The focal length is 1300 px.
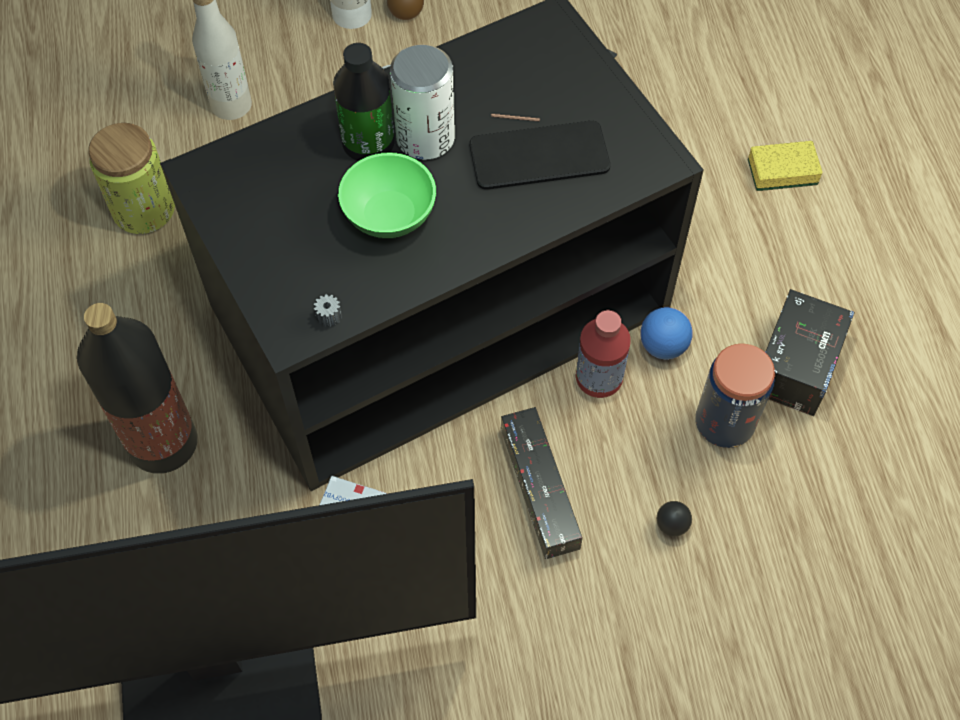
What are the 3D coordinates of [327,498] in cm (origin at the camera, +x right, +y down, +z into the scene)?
(-16.8, 15.2, 142.6)

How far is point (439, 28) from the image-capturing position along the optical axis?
6.446ft

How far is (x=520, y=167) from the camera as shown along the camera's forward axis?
4.740 feet

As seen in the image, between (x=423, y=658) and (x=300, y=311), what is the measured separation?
0.436 metres

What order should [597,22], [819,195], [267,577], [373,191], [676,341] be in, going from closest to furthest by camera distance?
1. [267,577]
2. [373,191]
3. [676,341]
4. [819,195]
5. [597,22]

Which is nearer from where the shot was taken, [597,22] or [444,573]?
[444,573]

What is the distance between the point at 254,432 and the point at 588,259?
47.3cm

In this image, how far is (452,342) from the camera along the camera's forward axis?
4.975 ft

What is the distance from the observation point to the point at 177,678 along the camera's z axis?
147.9cm

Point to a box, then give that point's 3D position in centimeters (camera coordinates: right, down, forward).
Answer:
(806, 350), at (40.6, -1.2, 161.5)

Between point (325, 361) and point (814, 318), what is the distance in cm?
61.8

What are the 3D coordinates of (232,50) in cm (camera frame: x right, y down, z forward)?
(-33.8, -42.3, 177.3)

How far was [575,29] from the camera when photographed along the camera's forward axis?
1.554 metres

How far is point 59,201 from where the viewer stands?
5.945ft

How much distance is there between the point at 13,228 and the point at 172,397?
1.516 ft

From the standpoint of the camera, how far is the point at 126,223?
1.759 metres

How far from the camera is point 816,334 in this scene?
5.335ft

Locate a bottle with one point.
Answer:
(136, 390)

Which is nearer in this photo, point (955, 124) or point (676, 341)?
point (676, 341)
